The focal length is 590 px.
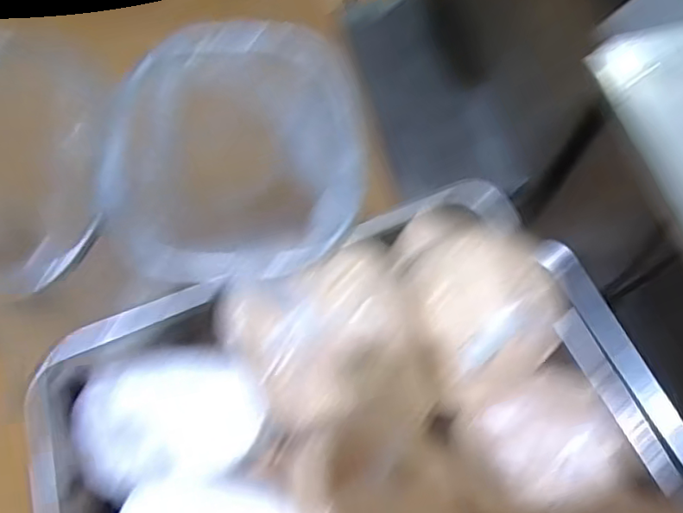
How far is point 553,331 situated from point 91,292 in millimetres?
730

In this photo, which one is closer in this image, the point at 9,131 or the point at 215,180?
the point at 215,180

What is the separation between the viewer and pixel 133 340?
0.88 meters

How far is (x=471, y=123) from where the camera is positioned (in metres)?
1.54

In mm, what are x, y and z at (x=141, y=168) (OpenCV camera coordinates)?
(-248, -108, 728)

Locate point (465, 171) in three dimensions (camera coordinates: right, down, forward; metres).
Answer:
(0.313, -0.214, 1.476)

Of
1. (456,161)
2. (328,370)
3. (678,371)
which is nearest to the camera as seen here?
(328,370)

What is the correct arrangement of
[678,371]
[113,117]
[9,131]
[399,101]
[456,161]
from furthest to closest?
[399,101], [456,161], [9,131], [678,371], [113,117]

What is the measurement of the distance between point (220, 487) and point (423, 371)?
33.3 cm

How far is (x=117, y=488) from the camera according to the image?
79.3cm

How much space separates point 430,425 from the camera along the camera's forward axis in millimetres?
803

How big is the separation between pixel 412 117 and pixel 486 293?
1006mm

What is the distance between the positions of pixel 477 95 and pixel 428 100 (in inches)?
6.15

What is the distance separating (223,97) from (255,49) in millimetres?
78

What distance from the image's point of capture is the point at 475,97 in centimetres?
155.9

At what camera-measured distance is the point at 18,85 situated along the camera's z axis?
0.92 metres

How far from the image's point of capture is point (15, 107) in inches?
36.28

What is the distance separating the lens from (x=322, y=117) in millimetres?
795

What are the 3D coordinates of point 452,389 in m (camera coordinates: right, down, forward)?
(0.146, 0.177, 0.775)

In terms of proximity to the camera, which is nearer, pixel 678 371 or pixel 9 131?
pixel 678 371

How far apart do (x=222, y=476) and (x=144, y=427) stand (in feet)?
0.42

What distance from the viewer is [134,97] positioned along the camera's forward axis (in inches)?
28.85

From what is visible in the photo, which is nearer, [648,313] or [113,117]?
[113,117]
